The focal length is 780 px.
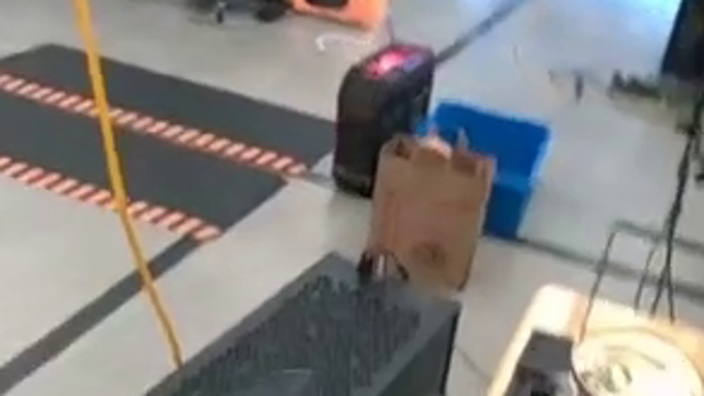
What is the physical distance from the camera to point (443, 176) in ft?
6.70

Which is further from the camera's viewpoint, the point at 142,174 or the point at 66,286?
the point at 142,174

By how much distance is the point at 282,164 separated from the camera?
2737 mm

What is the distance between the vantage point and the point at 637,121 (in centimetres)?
342.6

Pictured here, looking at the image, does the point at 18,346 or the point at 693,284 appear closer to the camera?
the point at 18,346

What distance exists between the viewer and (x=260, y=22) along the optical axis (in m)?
4.03

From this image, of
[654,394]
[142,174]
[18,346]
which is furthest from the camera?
[142,174]

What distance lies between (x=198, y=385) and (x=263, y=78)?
8.286 feet

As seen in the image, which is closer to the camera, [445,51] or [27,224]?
[27,224]

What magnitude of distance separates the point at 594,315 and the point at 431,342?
417 mm

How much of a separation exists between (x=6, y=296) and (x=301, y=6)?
2.55 meters

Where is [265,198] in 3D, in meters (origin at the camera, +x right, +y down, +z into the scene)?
(-0.262, 0.005, 2.518)

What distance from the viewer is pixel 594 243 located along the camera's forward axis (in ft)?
8.05

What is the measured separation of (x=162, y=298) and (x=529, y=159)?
4.158 feet

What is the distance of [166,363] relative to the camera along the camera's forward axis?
1837 millimetres

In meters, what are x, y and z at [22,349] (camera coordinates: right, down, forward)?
(-0.742, 0.349, 1.857)

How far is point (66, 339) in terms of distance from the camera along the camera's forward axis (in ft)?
6.21

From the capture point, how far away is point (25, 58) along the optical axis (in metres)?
3.38

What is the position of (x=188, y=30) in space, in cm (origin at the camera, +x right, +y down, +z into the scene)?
(-73.7, -76.7, 384.4)

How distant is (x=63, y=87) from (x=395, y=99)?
1371 mm

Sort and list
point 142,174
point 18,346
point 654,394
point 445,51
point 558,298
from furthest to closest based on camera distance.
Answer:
point 445,51 > point 142,174 > point 18,346 > point 558,298 > point 654,394

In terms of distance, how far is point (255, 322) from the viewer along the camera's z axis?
3.620 ft

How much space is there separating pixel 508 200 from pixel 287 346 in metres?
1.50
